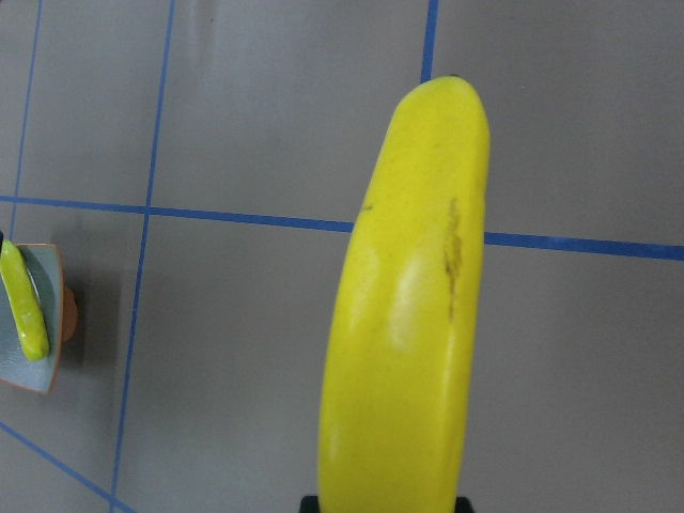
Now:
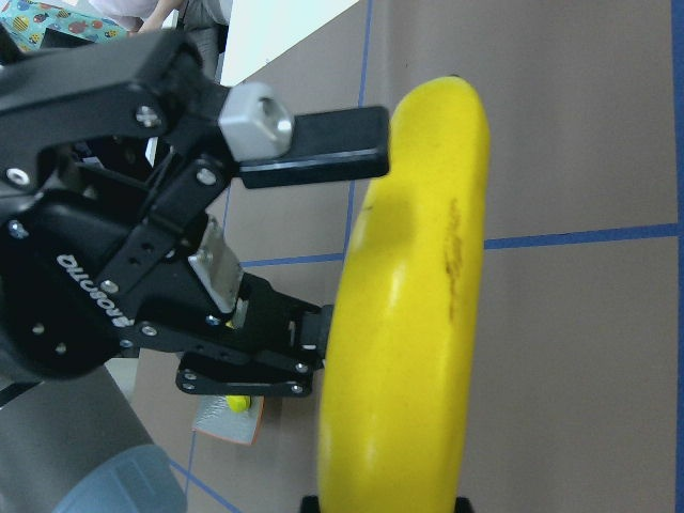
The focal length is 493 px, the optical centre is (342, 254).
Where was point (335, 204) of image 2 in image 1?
[138, 153]
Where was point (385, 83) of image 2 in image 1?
[192, 32]
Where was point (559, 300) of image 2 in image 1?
hidden
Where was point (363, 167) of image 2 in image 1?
moved
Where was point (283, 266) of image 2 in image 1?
[85, 211]
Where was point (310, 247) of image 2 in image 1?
[113, 194]
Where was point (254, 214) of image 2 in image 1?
[53, 148]
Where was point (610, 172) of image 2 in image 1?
hidden
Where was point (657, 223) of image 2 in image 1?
hidden
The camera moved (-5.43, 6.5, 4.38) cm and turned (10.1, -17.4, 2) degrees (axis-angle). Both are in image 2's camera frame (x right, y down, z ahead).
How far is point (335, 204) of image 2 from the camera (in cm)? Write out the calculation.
Match in image 1: (138, 153)
Lens distortion: small
Without the rotation = (138, 153) rotated by (-10.1, 17.4, -2) degrees = (299, 250)
Parallax in y = 250 − 204 = 46 px
Pixels from centre = 250 − 254 = -4 px
Depth = (focal length × move down − pixels from centre × move ahead) / parallax = (493 × 6.5 − (-4) × 4.38) / 46 = (3204.5 − (-17.52)) / 46 = 3222.02 / 46 = 70.0 cm
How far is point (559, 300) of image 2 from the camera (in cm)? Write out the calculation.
Match in image 1: hidden, so can't triangulate
Depth ≈ 43.0 cm
